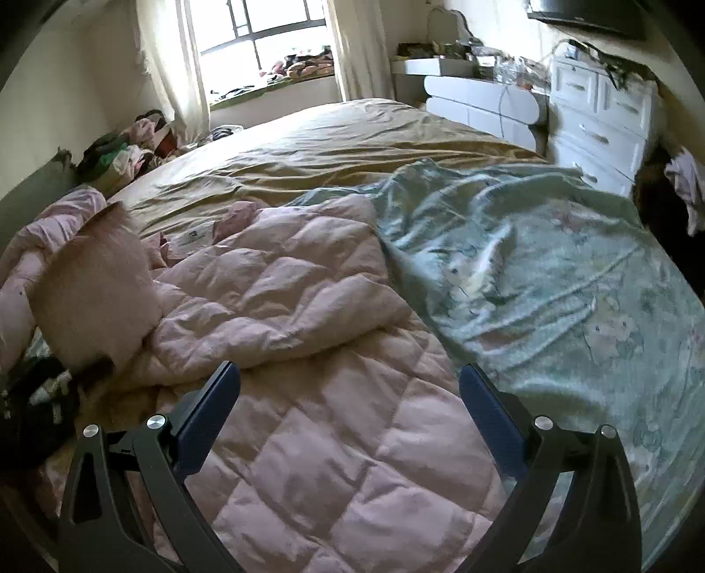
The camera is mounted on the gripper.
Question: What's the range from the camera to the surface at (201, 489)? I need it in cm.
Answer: 13.6

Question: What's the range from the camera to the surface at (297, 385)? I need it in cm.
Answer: 18.9

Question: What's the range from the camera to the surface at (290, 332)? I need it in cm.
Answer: 20.2

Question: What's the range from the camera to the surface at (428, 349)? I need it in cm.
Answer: 19.2

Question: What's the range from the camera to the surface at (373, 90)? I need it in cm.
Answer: 205.7

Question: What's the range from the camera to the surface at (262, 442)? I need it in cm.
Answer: 16.0

